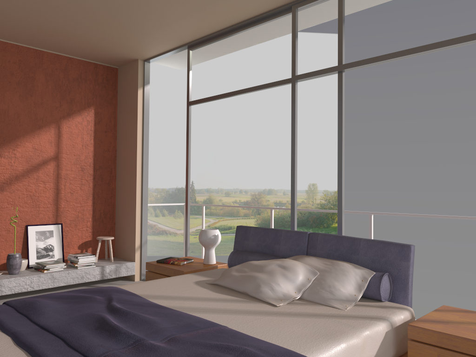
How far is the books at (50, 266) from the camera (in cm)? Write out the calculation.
Edge pixels: (36, 265), (64, 265)
Physical size ~ 35.5 cm
Size in pixels = 64 - 36 = 28 px
Focal length ~ 410 px
Depth = focal length * physical size / size in pixels = 410 * 35.5 / 28 = 519.8 cm
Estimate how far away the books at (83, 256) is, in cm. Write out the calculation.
Edge pixels: (68, 256), (94, 254)
Physical size ~ 34.3 cm
Size in pixels = sqrt((94 - 68)**2 + (256 - 254)**2) = 26 px
Depth = focal length * physical size / size in pixels = 410 * 34.3 / 26 = 540.9 cm
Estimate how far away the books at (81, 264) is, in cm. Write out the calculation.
Edge pixels: (70, 264), (95, 263)
Physical size ~ 32.5 cm
Size in pixels = sqrt((95 - 70)**2 + (264 - 263)**2) = 25 px
Depth = focal length * physical size / size in pixels = 410 * 32.5 / 25 = 533.0 cm
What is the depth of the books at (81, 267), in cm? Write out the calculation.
Edge pixels: (68, 265), (95, 266)
Physical size ~ 37.2 cm
Size in pixels = sqrt((95 - 68)**2 + (266 - 265)**2) = 27 px
Depth = focal length * physical size / size in pixels = 410 * 37.2 / 27 = 564.9 cm
